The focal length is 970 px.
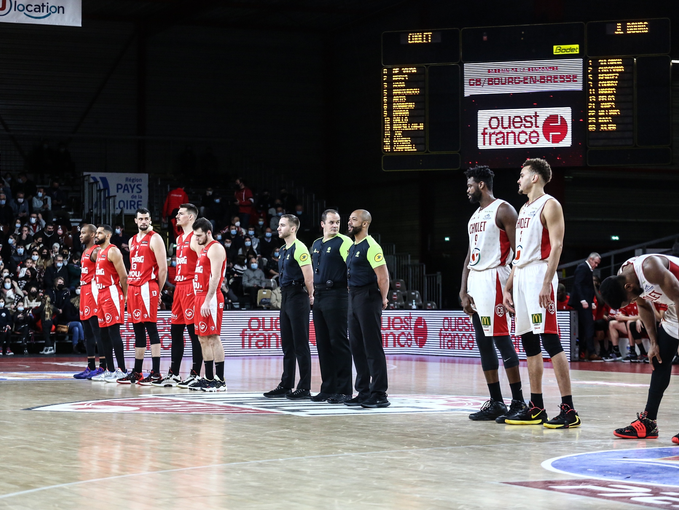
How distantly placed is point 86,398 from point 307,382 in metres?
2.40

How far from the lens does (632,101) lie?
19824 mm

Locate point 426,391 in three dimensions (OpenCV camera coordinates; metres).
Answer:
(1.07, 1.68, 12.00)

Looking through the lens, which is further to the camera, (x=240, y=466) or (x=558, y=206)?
(x=558, y=206)

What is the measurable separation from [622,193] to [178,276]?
61.8ft

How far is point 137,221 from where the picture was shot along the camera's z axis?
12.5 meters

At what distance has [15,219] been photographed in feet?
80.0

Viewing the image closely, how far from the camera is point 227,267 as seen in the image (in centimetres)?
2374

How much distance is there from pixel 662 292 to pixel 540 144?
13396 millimetres

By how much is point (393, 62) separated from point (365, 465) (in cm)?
1563

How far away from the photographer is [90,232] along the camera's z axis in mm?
13131

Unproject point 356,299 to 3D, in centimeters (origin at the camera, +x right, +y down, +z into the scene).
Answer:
(17, 44, 978)

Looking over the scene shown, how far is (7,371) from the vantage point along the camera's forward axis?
14747 mm

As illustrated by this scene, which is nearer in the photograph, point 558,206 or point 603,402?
point 558,206

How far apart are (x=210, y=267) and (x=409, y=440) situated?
4868 mm

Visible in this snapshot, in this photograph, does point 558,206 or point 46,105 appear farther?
point 46,105

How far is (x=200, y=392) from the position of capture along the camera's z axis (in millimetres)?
11313

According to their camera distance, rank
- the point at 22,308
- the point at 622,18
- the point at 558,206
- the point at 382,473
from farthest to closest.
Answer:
the point at 622,18, the point at 22,308, the point at 558,206, the point at 382,473

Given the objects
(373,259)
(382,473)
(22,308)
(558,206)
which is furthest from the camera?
(22,308)

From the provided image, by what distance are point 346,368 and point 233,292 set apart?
42.1ft

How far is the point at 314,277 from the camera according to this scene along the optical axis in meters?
10.5

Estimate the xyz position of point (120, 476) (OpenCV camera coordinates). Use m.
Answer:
(-1.27, 1.28, 5.61)

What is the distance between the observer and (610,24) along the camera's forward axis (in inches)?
785
